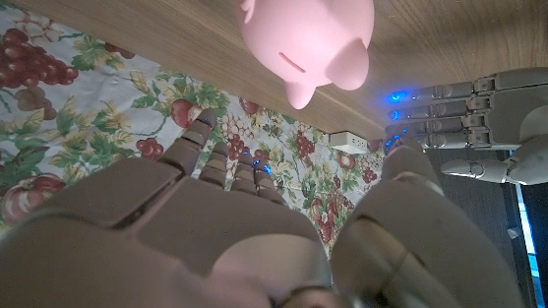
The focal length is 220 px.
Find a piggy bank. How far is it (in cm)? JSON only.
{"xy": [306, 12], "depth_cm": 16.6}
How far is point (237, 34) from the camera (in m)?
0.341
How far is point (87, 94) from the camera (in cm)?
36.0
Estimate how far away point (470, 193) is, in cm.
165.9
